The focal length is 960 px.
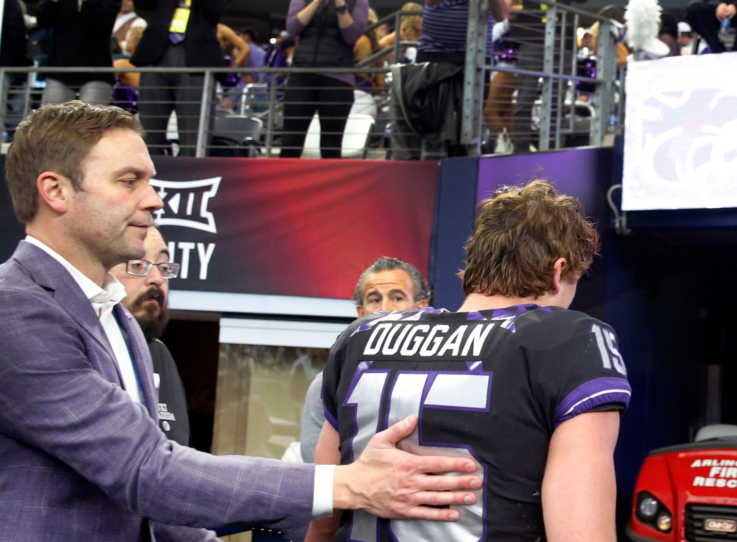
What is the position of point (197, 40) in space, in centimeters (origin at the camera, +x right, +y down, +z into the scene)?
(-164, -223, 962)

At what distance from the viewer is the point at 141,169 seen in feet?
7.17

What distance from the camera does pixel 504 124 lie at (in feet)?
29.5

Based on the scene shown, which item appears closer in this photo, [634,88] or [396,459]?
[396,459]

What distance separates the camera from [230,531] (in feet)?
10.6

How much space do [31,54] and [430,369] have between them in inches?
514

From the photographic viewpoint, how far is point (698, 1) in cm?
942

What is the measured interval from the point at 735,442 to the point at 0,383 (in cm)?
706

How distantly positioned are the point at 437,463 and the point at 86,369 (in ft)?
2.34

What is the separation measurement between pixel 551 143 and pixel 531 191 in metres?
7.49

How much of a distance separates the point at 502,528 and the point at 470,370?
31 centimetres

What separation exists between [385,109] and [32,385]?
8.24 metres

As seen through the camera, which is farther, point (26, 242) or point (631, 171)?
point (631, 171)

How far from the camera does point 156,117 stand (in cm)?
951

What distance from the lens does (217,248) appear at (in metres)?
9.27

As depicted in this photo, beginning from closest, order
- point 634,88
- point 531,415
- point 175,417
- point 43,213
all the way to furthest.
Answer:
point 531,415
point 43,213
point 175,417
point 634,88

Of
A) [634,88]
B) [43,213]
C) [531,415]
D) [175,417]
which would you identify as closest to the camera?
[531,415]

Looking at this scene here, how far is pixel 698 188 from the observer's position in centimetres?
784

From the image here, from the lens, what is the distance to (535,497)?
181 cm

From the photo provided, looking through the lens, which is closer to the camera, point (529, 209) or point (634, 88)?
point (529, 209)

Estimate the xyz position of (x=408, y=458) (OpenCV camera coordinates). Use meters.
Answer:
(0.08, 0.36, 1.82)

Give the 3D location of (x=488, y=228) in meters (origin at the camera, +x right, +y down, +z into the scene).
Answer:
(0.26, -0.09, 2.11)

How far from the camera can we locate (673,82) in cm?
791
